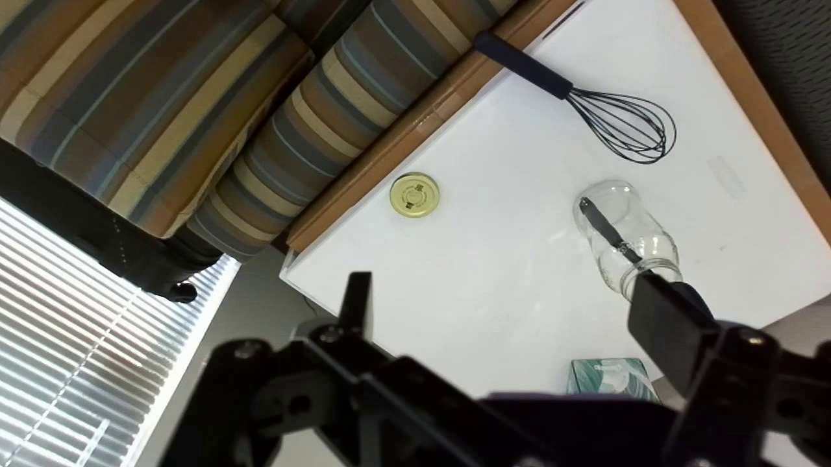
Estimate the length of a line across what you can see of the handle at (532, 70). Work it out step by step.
True size ≈ 12.5 cm
Endpoints: (476, 36), (568, 93)
Size in pixels = √((568 − 476)² + (93 − 36)²) = 108 px
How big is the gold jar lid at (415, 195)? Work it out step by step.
True size ≈ 6.6 cm
Endpoints: (390, 195), (439, 195)
Size in pixels = 439 − 390 = 49 px
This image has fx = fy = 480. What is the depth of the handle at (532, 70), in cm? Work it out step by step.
Depth = focal length × true size ÷ size in pixels = 480 × 12.5 ÷ 108 = 55.6 cm
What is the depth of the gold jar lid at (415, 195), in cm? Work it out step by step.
Depth = focal length × true size ÷ size in pixels = 480 × 6.6 ÷ 49 = 64.7 cm
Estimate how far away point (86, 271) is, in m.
1.00
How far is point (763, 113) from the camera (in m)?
0.61
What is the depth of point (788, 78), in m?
0.62
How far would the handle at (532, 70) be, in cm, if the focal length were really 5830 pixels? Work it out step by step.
Depth = focal length × true size ÷ size in pixels = 5830 × 12.5 ÷ 108 = 674.8 cm
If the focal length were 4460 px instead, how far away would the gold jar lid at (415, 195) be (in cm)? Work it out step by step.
Depth = focal length × true size ÷ size in pixels = 4460 × 6.6 ÷ 49 = 600.7 cm
